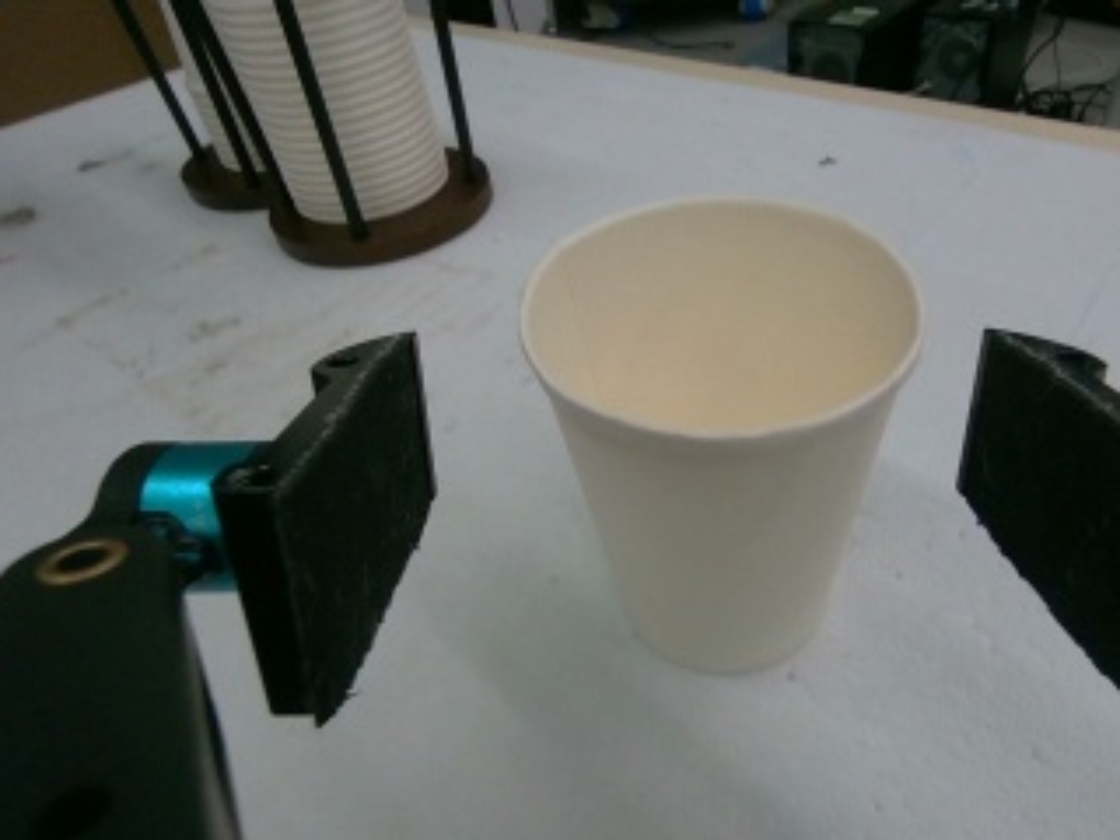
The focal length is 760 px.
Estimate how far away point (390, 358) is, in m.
0.096
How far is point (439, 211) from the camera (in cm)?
35.1
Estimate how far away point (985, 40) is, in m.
1.486
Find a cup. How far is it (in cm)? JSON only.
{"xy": [722, 323], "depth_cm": 18.1}
